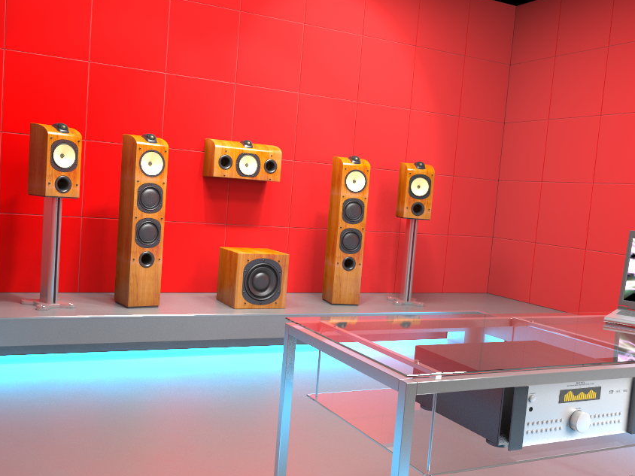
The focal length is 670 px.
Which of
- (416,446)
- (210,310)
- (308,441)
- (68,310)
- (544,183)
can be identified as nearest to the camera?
(416,446)

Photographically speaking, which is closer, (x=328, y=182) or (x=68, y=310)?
(x=68, y=310)

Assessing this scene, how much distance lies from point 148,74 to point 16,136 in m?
0.94

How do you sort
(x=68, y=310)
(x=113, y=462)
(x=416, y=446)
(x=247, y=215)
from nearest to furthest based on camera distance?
1. (x=416, y=446)
2. (x=113, y=462)
3. (x=68, y=310)
4. (x=247, y=215)

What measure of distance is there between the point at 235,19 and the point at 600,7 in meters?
2.71

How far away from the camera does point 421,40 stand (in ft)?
17.8

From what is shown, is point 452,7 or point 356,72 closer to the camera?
point 356,72

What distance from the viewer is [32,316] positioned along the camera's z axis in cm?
350

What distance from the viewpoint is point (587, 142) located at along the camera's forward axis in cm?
511

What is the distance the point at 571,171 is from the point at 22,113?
396cm

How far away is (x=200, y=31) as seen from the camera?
15.0ft

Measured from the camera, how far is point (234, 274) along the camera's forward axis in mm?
4233

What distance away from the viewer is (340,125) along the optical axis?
514 cm

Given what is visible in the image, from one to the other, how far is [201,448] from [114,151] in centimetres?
244

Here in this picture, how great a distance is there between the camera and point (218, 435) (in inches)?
107

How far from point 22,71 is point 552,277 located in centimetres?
412

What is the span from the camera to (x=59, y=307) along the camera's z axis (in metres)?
3.81

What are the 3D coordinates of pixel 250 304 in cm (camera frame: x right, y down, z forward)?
(-43, 42, 426)

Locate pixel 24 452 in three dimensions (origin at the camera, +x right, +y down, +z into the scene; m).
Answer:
(-1.07, 0.78, 2.39)

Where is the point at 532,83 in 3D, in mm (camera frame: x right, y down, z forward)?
(1781, -1279, 5622)

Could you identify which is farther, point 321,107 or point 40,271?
point 321,107

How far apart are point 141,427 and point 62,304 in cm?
137

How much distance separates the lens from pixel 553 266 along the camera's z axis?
17.5 feet
